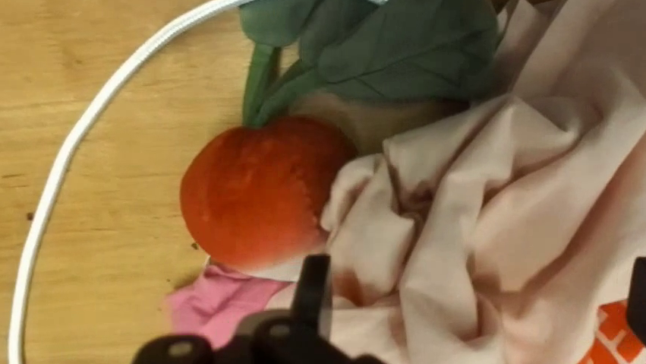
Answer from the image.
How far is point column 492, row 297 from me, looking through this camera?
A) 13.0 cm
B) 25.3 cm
B

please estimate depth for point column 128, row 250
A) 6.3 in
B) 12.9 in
B

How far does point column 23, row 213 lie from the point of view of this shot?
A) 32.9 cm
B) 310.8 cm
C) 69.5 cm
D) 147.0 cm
A

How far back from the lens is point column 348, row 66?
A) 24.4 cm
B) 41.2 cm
A

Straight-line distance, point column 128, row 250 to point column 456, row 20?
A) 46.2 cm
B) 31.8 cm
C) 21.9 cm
C

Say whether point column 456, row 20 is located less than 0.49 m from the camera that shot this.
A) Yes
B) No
A

